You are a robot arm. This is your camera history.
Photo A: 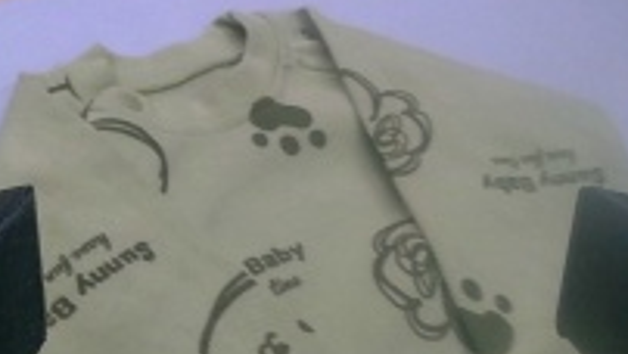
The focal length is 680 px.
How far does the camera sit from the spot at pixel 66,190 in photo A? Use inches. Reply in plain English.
Depth: 7.9 inches.
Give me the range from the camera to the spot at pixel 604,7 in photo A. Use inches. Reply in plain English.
I'd say 15.7 inches.
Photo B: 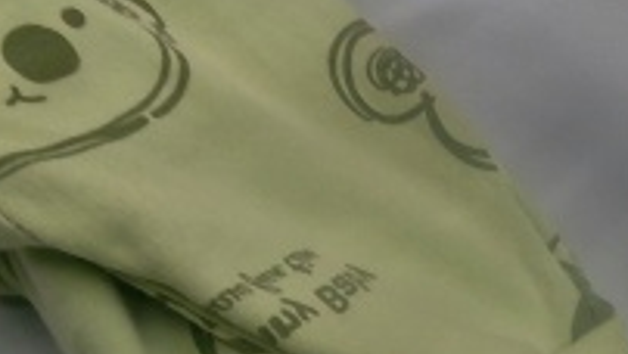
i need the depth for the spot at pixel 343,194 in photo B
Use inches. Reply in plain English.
About 6.1 inches.
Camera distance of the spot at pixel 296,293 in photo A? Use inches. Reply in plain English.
The camera is 8.1 inches from the spot at pixel 296,293 in photo A.
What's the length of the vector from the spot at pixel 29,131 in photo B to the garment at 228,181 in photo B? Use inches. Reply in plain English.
1.6 inches or so.
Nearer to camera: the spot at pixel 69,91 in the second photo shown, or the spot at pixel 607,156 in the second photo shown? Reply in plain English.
The spot at pixel 69,91 in the second photo shown, by the look of it.
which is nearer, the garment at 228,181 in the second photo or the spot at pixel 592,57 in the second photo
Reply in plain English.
Should be the garment at 228,181 in the second photo.
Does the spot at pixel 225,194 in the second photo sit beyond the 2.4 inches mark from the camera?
Yes
